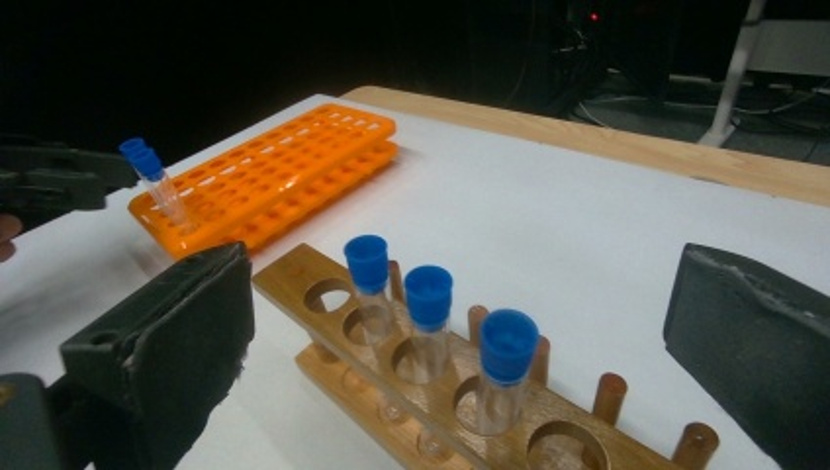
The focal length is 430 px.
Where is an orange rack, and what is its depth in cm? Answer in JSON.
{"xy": [261, 187], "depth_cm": 37.8}
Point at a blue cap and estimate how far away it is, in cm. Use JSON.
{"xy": [427, 282], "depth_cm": 14.4}
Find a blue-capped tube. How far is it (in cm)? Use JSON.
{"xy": [507, 328], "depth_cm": 12.4}
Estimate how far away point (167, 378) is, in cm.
6.2
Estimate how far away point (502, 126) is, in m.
0.536
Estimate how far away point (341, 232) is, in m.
0.383
